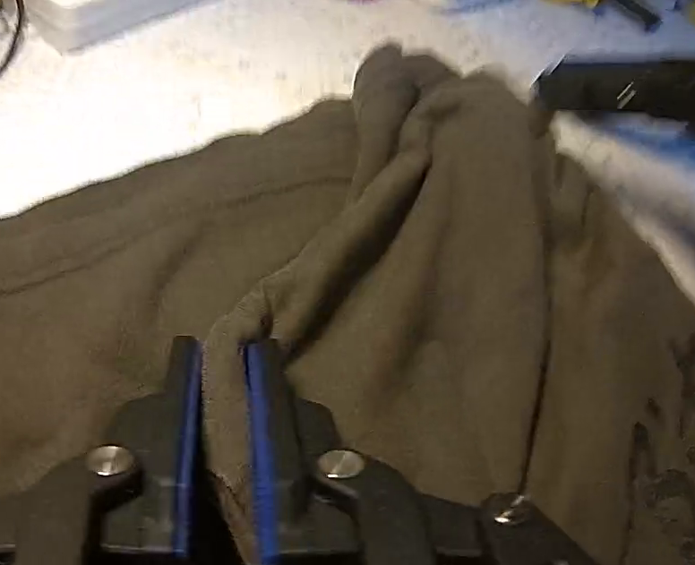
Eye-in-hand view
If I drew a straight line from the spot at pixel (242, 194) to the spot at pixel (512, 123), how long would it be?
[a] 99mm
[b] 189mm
[a] 99mm

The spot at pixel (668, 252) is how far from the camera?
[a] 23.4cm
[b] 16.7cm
[a] 23.4cm

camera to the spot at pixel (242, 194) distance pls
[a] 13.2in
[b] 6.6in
[b] 6.6in

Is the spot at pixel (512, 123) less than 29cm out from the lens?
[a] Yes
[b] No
[a] Yes

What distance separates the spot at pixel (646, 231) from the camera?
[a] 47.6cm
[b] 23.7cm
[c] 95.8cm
[b] 23.7cm

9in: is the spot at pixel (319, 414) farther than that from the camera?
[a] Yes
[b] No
[b] No

